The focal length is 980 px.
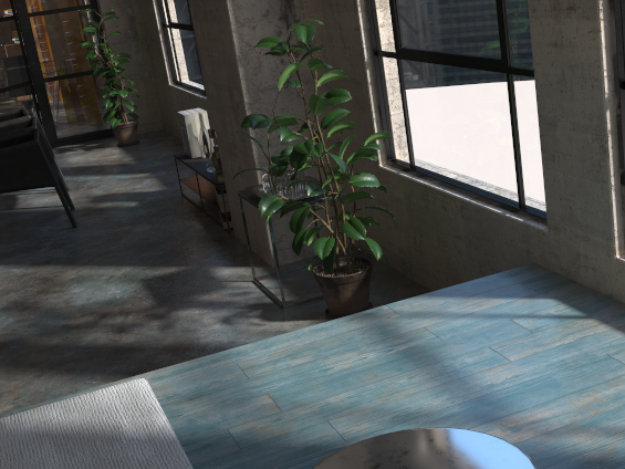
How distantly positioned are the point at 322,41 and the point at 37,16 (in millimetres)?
6647

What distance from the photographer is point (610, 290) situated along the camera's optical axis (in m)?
3.66

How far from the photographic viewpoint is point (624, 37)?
11.0 ft

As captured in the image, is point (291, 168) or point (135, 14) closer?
point (291, 168)

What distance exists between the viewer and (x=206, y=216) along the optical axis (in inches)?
303

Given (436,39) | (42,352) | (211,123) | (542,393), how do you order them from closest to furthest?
(542,393) < (436,39) < (42,352) < (211,123)

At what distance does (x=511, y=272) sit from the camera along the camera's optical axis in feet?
13.4

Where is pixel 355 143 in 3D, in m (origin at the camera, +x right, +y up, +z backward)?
(0.26, 0.55, -5.92)

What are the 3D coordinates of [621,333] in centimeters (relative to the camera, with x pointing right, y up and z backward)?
(107, -34, -334)

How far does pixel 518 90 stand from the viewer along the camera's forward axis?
4.11m

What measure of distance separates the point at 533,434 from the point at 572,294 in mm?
1092

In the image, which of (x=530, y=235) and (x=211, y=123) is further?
(x=211, y=123)

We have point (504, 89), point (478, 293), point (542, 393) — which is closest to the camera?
point (542, 393)

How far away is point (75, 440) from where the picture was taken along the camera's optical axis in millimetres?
3229

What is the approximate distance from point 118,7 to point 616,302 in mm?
9227

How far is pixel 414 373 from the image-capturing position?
331cm

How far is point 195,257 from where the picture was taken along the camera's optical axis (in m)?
6.67

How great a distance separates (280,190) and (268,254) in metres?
0.92

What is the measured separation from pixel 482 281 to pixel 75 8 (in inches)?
351

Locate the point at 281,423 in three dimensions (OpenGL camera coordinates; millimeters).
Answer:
(-96, -597, -3122)

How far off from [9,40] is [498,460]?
35.2 ft

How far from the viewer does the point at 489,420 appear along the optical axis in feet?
9.54

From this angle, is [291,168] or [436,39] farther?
[291,168]
